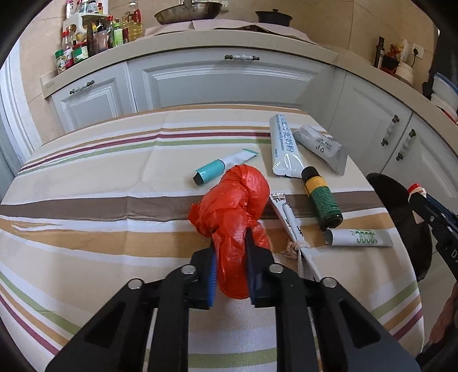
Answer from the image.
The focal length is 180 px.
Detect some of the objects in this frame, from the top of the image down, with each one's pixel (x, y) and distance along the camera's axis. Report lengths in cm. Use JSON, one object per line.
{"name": "white plastic packet", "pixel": [335, 154], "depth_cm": 18.8}
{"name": "white plastic packet", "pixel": [287, 161], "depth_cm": 19.5}
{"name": "teal and white tube", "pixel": [211, 170], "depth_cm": 17.1}
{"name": "green bottle", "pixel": [328, 214], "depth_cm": 13.5}
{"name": "white plastic packet", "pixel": [335, 237], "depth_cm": 12.6}

